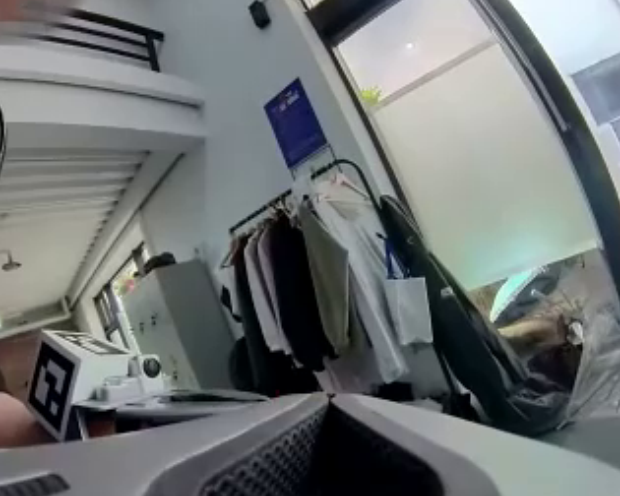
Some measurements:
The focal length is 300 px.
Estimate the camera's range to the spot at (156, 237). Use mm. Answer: Approximately 2769 mm.
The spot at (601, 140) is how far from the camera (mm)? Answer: Approximately 1067 mm.
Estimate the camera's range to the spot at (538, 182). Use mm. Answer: Approximately 1315 mm.
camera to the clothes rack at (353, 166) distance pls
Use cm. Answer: Approximately 133.8 cm.
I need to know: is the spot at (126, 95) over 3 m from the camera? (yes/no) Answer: No.
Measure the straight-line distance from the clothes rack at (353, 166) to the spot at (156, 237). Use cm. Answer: Approximately 223.5 cm.
